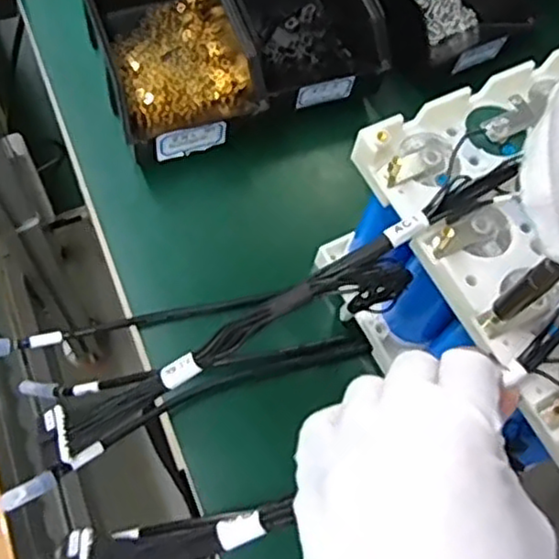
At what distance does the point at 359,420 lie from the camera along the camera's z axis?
0.266m

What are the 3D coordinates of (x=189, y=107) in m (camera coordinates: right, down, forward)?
(-0.070, -0.133, 0.515)

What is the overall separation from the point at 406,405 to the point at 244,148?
293mm

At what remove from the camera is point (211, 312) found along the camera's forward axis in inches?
18.18

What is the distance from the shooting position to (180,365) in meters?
0.362

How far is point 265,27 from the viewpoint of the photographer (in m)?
0.552

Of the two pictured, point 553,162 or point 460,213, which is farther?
point 460,213

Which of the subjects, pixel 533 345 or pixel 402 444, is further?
pixel 533 345

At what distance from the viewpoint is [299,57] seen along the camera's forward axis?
54.2cm

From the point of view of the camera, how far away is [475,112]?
1.204 feet

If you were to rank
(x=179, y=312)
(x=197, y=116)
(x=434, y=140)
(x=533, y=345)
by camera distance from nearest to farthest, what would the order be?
1. (x=533, y=345)
2. (x=434, y=140)
3. (x=179, y=312)
4. (x=197, y=116)

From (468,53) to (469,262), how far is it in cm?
26.6

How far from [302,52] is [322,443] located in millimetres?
363

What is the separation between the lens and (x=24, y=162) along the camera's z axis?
0.715 meters

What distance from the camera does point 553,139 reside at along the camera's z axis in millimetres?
203

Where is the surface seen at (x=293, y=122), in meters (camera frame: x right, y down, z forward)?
(0.011, -0.120, 0.511)

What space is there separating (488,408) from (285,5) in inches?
16.44

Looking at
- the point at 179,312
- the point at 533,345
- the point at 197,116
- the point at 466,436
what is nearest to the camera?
the point at 466,436

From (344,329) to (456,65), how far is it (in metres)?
0.231

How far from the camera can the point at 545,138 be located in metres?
0.207

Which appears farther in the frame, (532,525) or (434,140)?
(434,140)

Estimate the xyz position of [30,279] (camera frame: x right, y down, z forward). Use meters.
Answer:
(-0.292, -0.002, 0.798)

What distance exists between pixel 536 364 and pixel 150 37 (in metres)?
0.395
